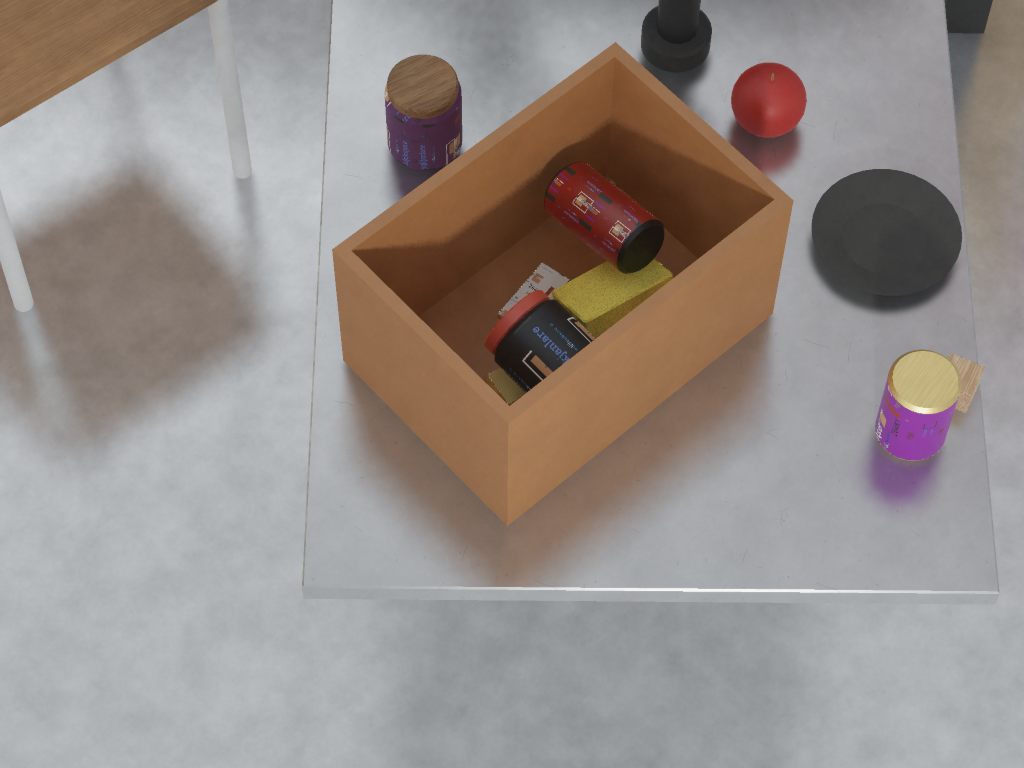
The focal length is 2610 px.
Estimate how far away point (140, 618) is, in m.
3.516
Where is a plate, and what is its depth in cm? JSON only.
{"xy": [886, 232], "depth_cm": 283.7}
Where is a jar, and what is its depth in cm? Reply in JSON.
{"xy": [423, 112], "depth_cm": 278.1}
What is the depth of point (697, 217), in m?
2.760
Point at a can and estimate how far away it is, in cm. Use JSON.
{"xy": [604, 217], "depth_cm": 268.1}
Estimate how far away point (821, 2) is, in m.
2.994
